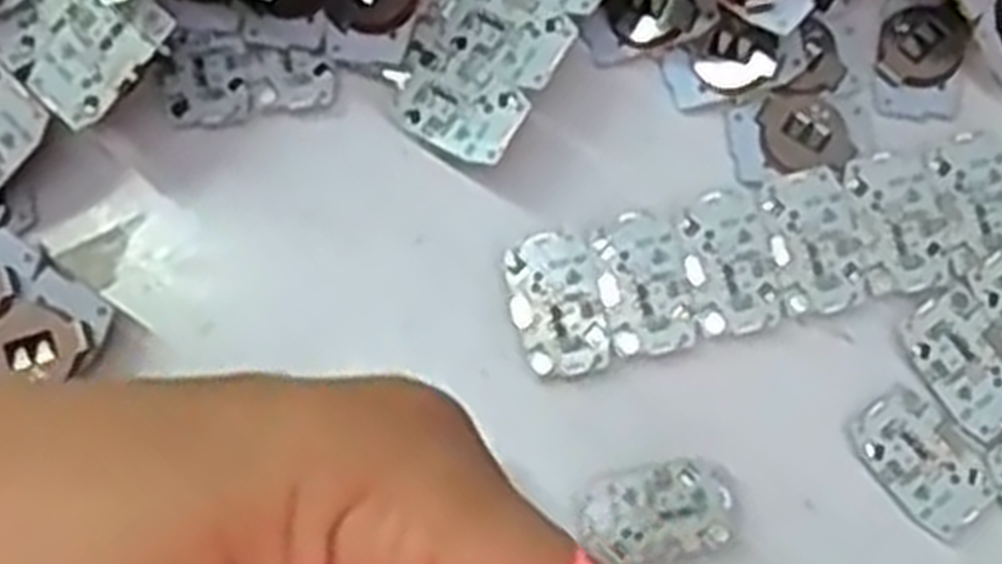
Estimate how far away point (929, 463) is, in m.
0.272
